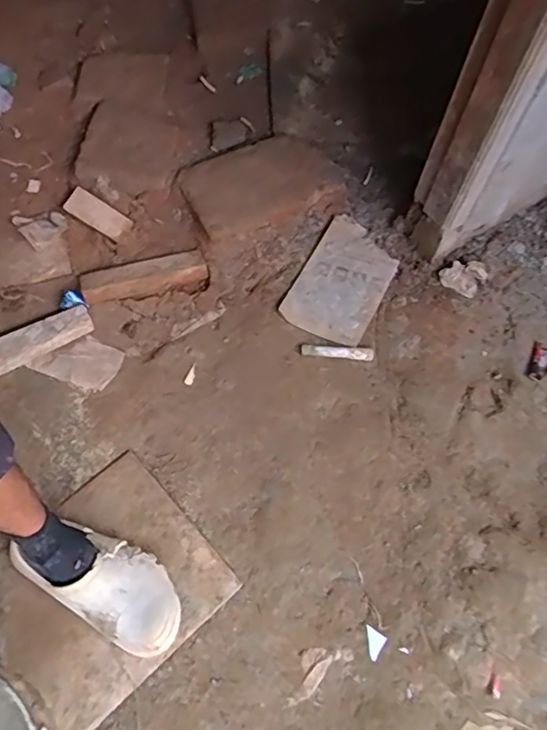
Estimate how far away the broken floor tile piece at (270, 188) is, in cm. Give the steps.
Edge pixels: (191, 209), (331, 161)
Physical size ≈ 32.7 cm
Apparent size = sqrt((331 - 191)^2 + (209 - 161)^2) = 148 px
Focal length ≈ 580 px
Distance from the camera = focal length * physical size / apparent size = 580 * 32.7 / 148 = 128.1 cm
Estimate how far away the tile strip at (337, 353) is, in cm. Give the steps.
Edge pixels: (299, 350), (374, 355)
Physical size ≈ 14.3 cm
Apparent size = sqrt((374 - 299)^2 + (355 - 350)^2) = 75 px
Distance from the camera = focal length * physical size / apparent size = 580 * 14.3 / 75 = 110.6 cm
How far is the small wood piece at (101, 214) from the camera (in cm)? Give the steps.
Edge pixels: (70, 194), (127, 231)
Physical size ≈ 14.6 cm
Apparent size = sqrt((127 - 70)^2 + (231 - 194)^2) = 68 px
Distance from the camera = focal length * physical size / apparent size = 580 * 14.6 / 68 = 124.5 cm
